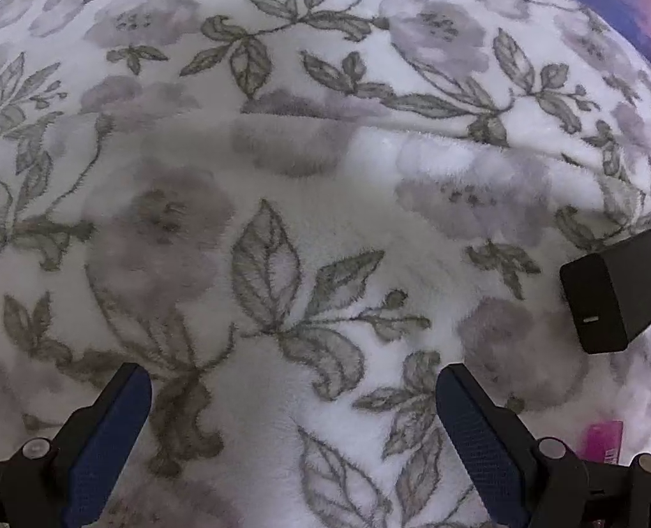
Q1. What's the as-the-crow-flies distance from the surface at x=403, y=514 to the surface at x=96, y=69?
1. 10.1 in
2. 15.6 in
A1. 1

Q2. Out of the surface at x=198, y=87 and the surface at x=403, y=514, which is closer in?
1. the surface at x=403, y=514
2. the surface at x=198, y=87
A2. 1

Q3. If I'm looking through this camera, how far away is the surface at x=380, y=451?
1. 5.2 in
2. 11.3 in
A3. 1

